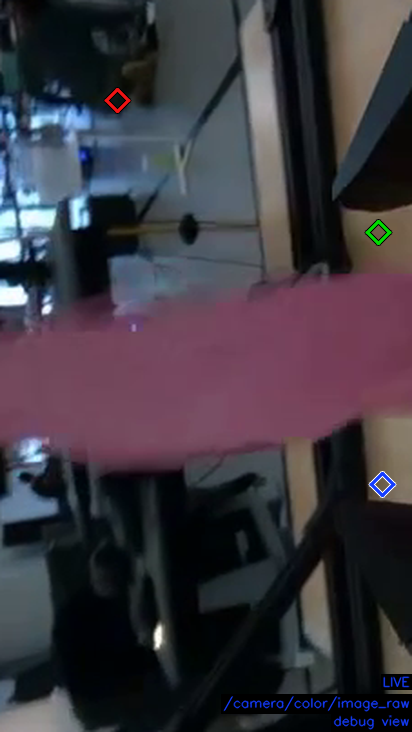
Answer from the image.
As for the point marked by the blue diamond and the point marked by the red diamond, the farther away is the point marked by the red diamond.
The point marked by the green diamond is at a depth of forty-nine centimetres.
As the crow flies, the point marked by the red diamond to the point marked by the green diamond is four hundred thirty-nine centimetres.
